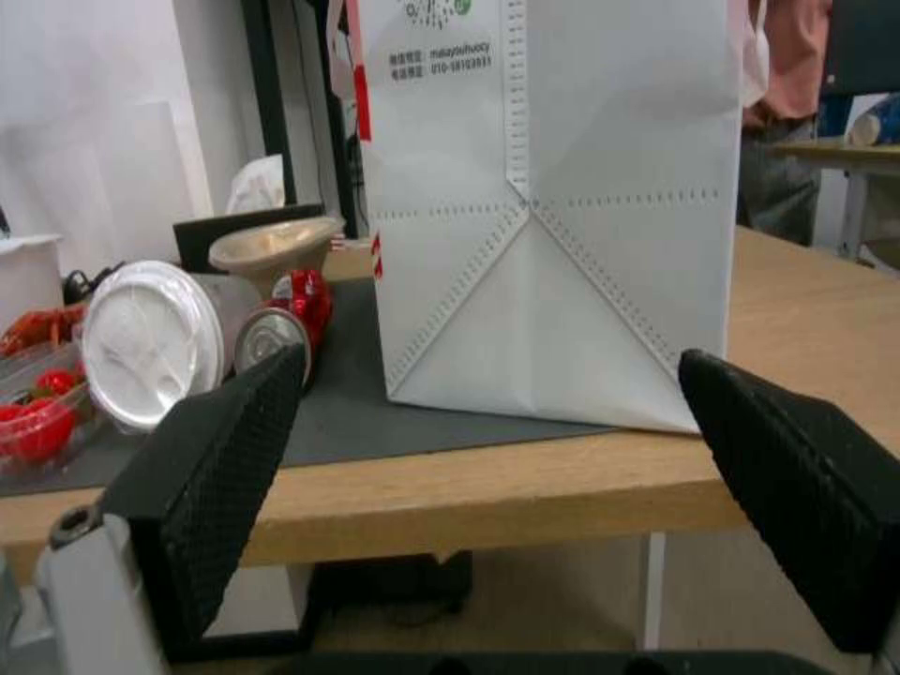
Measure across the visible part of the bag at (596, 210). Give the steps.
True size ≈ 18.5 cm
Edge pixels: (368, 201), (733, 216)
Size in the image = √((733 - 368)² + (216 - 201)²) = 365 px
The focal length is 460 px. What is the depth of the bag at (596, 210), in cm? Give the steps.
Distance from the camera = focal length × true size / size in the image = 460 × 18.5 / 365 = 23.3 cm
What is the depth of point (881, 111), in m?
1.041
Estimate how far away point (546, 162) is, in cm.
22.4
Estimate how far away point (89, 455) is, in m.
0.294
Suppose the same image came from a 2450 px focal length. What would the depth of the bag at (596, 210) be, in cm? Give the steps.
Distance from the camera = focal length × true size / size in the image = 2450 × 18.5 / 365 = 124.2 cm
